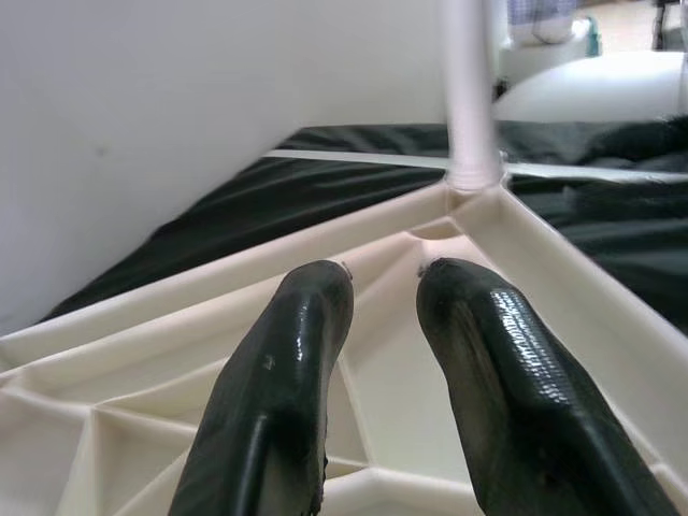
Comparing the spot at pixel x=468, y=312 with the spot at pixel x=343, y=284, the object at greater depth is the spot at pixel x=343, y=284.
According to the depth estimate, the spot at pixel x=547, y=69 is 873 mm from the camera.
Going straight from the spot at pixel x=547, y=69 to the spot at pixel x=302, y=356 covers 987 mm.
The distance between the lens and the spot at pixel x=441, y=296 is 82 mm.
